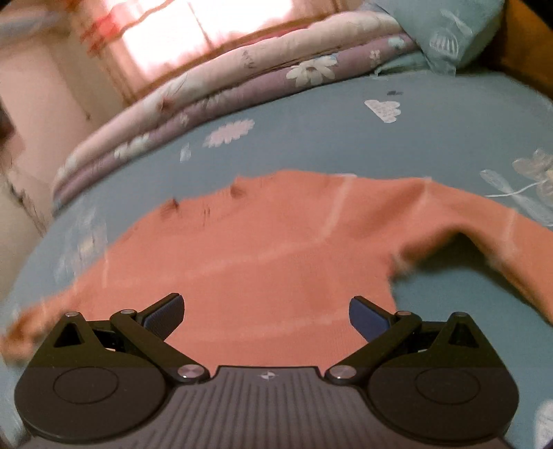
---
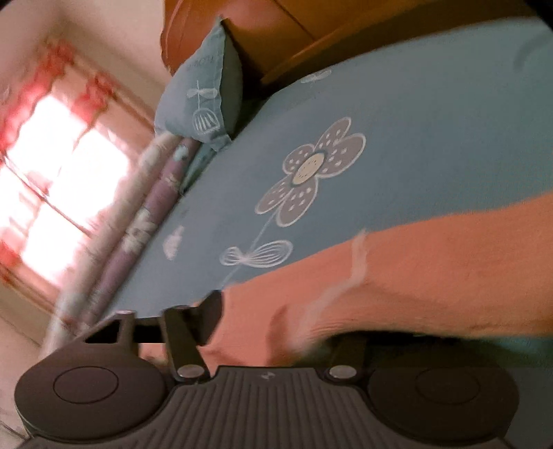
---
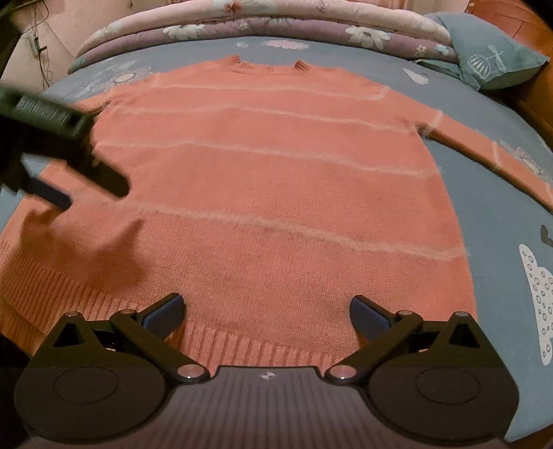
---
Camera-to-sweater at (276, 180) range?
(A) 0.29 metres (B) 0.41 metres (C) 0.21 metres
(C)
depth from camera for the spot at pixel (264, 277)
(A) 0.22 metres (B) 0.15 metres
(B)
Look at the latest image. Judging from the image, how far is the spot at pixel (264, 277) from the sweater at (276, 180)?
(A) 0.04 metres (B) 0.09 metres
(B)
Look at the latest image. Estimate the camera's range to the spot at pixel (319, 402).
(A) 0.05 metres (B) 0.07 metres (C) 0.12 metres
(A)
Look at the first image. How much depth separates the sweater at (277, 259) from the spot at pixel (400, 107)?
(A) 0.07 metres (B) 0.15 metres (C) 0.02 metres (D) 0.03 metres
(B)
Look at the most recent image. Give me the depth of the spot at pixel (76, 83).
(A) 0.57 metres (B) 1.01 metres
(A)
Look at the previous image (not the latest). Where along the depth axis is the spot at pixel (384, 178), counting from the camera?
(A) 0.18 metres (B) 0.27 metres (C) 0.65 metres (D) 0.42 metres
(A)
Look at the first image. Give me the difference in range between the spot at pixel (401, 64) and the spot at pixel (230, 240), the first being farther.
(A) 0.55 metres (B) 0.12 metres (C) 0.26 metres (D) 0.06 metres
(C)
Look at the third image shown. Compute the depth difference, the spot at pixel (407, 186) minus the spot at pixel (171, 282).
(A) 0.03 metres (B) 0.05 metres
(B)
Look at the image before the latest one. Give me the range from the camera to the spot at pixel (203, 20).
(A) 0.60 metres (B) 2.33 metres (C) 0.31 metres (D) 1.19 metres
(A)
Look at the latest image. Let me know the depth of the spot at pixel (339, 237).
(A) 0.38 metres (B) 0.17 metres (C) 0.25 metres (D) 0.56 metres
(B)
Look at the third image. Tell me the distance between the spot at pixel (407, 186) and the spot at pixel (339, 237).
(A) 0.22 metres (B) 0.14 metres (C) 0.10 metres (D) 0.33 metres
(C)
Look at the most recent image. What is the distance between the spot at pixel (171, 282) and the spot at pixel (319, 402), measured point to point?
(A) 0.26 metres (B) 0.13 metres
(B)
